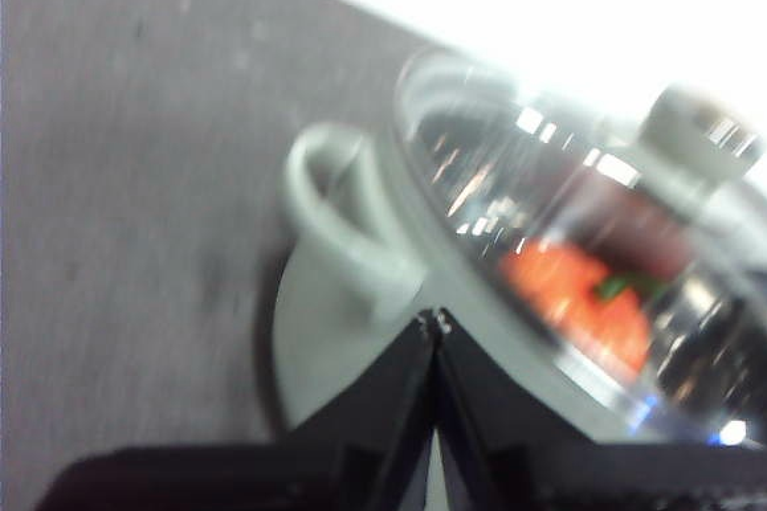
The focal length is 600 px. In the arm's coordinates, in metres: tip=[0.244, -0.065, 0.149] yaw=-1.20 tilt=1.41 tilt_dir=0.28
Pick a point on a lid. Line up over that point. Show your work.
Lid: at (645, 253)
Where the gripper would land: below the image
Error right in the image ~ 0.116 m
Error up in the image ~ 0.121 m
Image right, in the arm's axes = (cos(yaw), sin(yaw)) = (cos(-1.20), sin(-1.20)) = (0.362, -0.932)
Image up, in the arm's axes = (-sin(yaw), cos(yaw)) = (0.932, 0.362)
Move = error right * image right + error up * image up = 0.116 * (0.362, -0.932) + 0.121 * (0.932, 0.362) = (0.155, -0.064) m
Target = tip + move = (0.244, -0.065) + (0.155, -0.064) = (0.399, -0.129) m
Length of the move = sqrt(0.155**2 + (-0.064)**2) = 0.168 m
Lined up before the move (within 0.02 m)? 0.168 >= 0.02, so no
